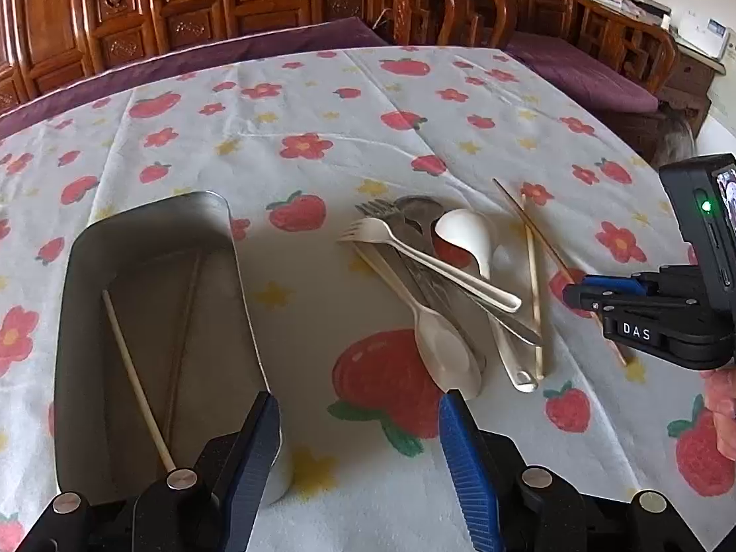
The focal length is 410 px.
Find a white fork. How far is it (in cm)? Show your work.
Location: (369, 229)
Edges: (350, 225), (520, 299)
Size in pixels = sqrt((520 - 350)^2 + (299 - 225)^2) = 185 px
True size: about 13.8 cm
Depth = focal length * true size / size in pixels = 410 * 13.8 / 185 = 30.6 cm
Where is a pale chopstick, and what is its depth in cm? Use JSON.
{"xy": [116, 330], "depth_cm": 25.2}
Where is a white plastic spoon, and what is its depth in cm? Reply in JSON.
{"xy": [465, 229], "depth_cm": 29.9}
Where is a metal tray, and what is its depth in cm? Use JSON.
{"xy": [142, 253], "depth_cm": 28.5}
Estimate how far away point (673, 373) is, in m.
0.248
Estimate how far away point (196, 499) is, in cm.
7.4
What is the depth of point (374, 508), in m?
0.198
